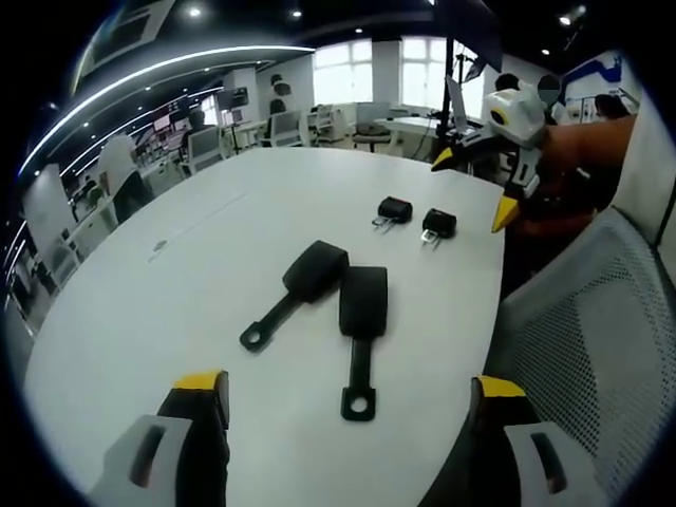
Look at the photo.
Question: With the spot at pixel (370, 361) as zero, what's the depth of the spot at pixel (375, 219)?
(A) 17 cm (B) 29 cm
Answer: (A)

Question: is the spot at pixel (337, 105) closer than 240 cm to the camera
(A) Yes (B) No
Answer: (B)

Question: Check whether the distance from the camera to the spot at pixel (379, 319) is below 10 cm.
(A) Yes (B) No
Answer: (B)

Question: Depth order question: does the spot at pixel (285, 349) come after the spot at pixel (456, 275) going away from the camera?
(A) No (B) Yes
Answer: (A)

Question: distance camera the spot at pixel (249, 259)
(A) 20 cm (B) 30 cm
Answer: (B)

